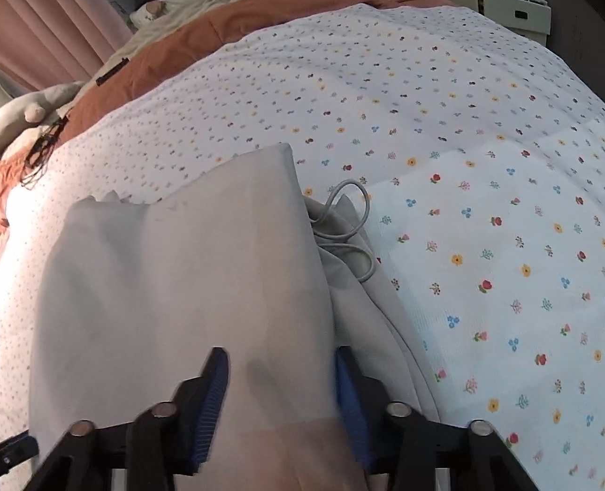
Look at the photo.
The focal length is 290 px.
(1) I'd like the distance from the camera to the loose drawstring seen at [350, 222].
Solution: The camera is separated from the loose drawstring seen at [350, 222] by 18.6 cm.
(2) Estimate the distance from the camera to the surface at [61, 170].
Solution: The surface at [61, 170] lies at roughly 50.9 cm from the camera.
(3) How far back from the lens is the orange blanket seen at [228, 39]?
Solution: The distance from the camera to the orange blanket seen at [228, 39] comes out to 44.9 cm.
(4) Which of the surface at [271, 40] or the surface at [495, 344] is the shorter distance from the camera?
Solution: Between the surface at [271, 40] and the surface at [495, 344], the one more in the foreground is the surface at [495, 344].
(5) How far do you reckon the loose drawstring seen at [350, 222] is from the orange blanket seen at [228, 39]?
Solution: The distance separating the loose drawstring seen at [350, 222] and the orange blanket seen at [228, 39] is roughly 50.2 cm.
